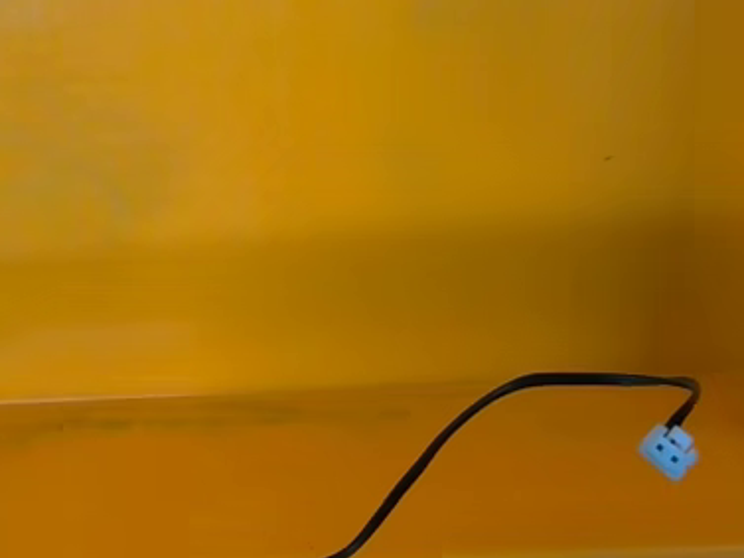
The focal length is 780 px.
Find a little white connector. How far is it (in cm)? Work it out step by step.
Position in the image: (668, 450)
Edge pixels: (651, 431), (689, 468)
Size in pixels = √((689 − 651)² + (468 − 431)²) = 53 px
Physical size ≈ 1.4 cm
Distance = focal length × physical size ÷ size in pixels = 780 × 1.4 ÷ 53 = 20.6 cm
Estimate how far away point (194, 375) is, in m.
0.244
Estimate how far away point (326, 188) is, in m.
0.218
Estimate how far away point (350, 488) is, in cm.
21.1
